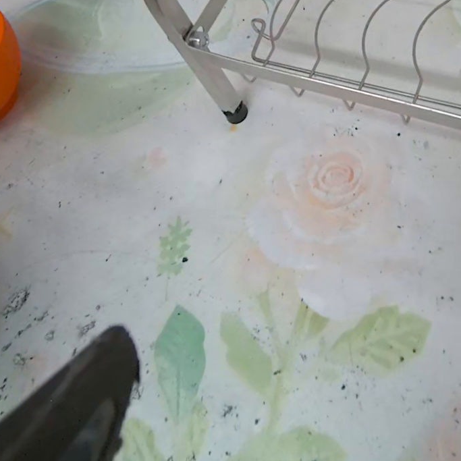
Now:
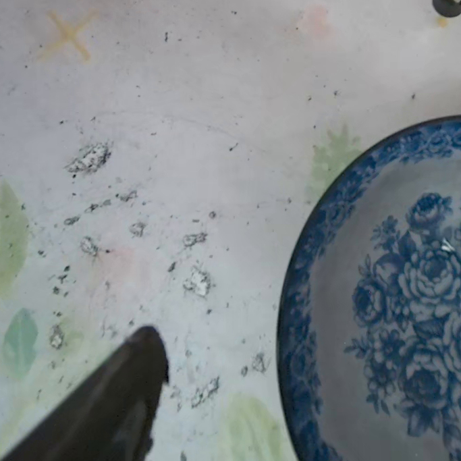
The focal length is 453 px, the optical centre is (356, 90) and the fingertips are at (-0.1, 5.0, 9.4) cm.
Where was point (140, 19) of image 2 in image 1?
[42, 199]
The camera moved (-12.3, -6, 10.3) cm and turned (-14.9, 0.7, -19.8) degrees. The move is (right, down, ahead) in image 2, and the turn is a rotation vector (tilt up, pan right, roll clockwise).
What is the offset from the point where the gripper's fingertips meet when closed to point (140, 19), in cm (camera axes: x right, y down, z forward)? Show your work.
Same point in image 1: (42, 199)
Lens distortion: small
Without the rotation = (42, 199) rotated by (14.9, -0.7, 19.8) degrees = (35, -32)
Parallax in x = 35 - 140 = -105 px
Pixels from centre = 35 - 356 = -321 px
Depth = (focal length × move right - pixels from centre × move ahead) / parallax = (453 × (-12.3) - (-321) × 10.3) / (-105) = (-5571.9 - (-3306.3)) / (-105) = -2265.6 / (-105) = 21.6 cm
Right of the camera ≈ -10.2 cm
Down from the camera ≈ -3.2 cm
Offset = (right, down, depth) - fingertips = (-10.2, -3.2, 21.6) - (-0.1, 5.0, 9.4) = (-10.1, -8.2, 12.2) cm
Between the fingers? no
